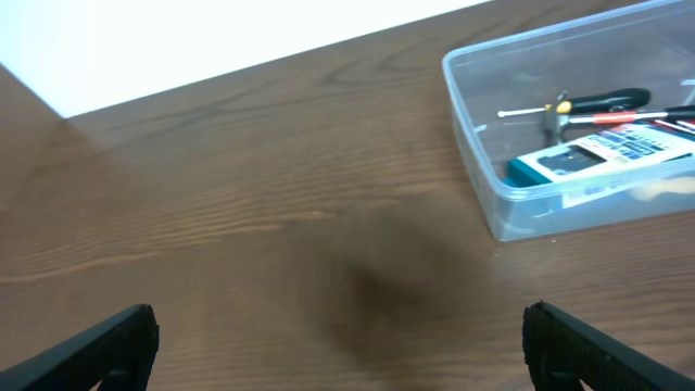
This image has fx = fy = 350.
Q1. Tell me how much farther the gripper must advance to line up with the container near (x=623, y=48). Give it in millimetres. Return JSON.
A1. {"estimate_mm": 331}

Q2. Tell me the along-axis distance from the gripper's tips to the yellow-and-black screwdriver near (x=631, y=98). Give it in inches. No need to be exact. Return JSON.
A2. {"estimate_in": 12}

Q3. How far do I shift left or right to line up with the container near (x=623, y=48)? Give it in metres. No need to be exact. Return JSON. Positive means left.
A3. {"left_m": -0.29}

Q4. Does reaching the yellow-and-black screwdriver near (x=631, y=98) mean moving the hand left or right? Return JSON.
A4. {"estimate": "right"}

